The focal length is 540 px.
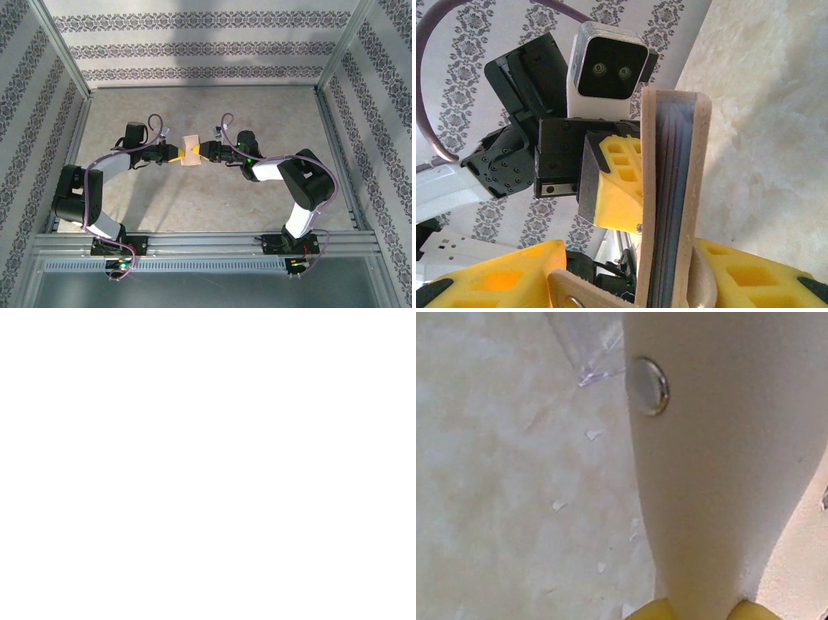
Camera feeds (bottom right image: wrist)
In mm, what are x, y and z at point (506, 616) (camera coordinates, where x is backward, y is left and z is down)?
(-252, 51, 67)

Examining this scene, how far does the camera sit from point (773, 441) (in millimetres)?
67

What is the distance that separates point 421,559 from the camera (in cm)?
21.5

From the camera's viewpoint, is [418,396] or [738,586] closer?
[738,586]

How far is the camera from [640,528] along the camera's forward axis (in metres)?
0.363

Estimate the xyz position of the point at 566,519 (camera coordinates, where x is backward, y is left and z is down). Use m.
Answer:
(-0.293, 0.029, 0.028)

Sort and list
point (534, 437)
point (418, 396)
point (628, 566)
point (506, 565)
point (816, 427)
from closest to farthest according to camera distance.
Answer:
point (816, 427) < point (418, 396) < point (506, 565) < point (534, 437) < point (628, 566)

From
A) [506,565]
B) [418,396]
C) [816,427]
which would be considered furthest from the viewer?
[506,565]

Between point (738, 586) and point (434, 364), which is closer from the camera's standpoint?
point (738, 586)

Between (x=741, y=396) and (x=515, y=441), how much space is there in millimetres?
209

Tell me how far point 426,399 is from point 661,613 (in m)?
0.164

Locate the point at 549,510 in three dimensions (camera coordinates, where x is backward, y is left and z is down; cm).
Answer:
(-28.2, 3.6, 2.3)

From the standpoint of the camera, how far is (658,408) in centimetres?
6.8

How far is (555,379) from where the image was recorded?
0.951ft

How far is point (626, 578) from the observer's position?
13.54 inches

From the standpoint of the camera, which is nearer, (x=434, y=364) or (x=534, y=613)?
(x=434, y=364)

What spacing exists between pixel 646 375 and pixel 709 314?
1.2cm

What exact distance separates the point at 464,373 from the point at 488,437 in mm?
30

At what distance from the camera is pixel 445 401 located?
0.228 m

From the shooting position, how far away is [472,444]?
23.9 centimetres

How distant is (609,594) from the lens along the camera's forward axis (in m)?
0.325

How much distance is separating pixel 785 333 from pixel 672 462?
0.022m

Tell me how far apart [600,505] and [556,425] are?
6.0cm
